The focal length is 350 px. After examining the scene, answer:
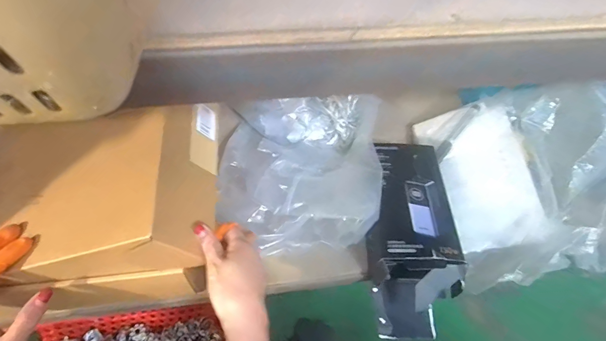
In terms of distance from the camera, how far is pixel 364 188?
46.8cm

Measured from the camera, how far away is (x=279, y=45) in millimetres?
151

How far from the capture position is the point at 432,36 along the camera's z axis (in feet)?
0.52

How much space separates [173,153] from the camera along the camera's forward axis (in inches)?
15.38

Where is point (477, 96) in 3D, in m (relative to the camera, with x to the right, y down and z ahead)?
(0.302, -0.128, 0.610)

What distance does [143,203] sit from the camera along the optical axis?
34.2 cm

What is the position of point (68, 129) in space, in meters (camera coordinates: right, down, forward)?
(-0.284, -0.049, 0.426)

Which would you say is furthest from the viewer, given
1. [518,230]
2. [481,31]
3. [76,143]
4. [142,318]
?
[142,318]

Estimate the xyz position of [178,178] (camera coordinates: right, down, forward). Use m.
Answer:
(-0.139, 0.009, 0.392)

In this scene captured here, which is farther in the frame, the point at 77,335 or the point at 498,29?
the point at 77,335

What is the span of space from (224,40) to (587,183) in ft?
1.81

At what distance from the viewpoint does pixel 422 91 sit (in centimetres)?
69.1

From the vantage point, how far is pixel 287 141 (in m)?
0.57

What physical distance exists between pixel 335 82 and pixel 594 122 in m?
0.48

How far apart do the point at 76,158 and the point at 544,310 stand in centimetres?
90.0

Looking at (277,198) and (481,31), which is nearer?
(481,31)

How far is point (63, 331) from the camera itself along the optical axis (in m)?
0.51

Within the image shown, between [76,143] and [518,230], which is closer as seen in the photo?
[76,143]

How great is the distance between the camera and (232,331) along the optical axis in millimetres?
312

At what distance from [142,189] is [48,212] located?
0.11 m

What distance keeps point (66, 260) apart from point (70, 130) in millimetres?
170

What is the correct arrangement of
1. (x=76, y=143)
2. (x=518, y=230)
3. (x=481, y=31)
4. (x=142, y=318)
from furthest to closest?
(x=142, y=318)
(x=518, y=230)
(x=76, y=143)
(x=481, y=31)

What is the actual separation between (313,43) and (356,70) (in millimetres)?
27
